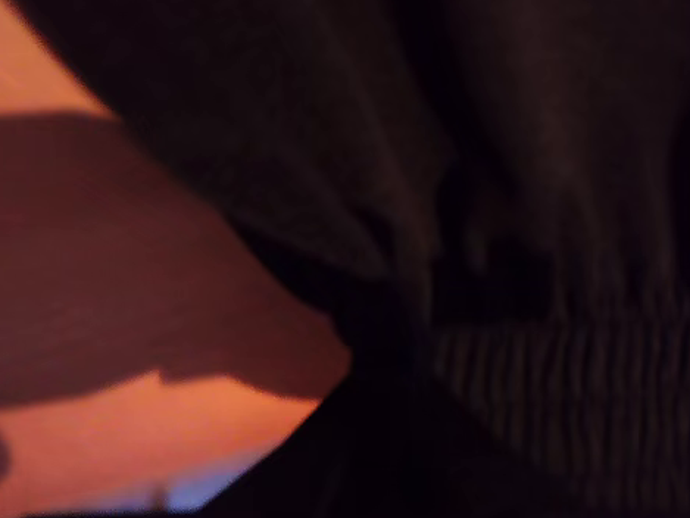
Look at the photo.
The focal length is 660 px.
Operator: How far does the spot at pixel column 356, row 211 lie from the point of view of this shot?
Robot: About 134 mm.
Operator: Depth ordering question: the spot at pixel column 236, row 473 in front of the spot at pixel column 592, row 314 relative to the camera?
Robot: no
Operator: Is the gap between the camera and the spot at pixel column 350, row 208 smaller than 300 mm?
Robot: yes
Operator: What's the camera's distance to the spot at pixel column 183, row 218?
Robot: I'd estimate 148 mm.
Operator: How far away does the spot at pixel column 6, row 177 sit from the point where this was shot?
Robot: 139 mm.
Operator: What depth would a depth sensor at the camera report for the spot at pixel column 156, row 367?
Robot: 173 mm.
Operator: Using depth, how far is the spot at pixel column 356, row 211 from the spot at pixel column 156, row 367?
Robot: Straight line: 74 mm.
